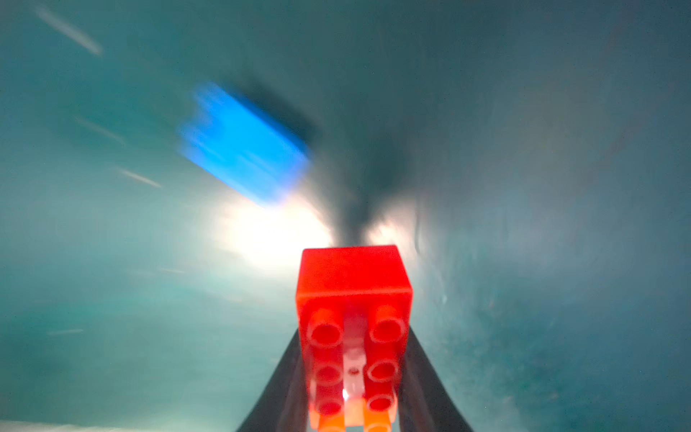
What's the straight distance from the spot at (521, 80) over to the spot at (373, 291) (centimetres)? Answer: 12.4 centimetres.
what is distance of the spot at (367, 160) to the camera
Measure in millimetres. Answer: 133 millimetres.
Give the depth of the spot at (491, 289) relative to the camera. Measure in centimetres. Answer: 15.6 centimetres.
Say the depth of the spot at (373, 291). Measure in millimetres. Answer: 68 millimetres.
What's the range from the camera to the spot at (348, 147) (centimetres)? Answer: 13.1 centimetres.
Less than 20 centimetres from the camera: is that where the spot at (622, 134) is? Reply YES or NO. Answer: YES.
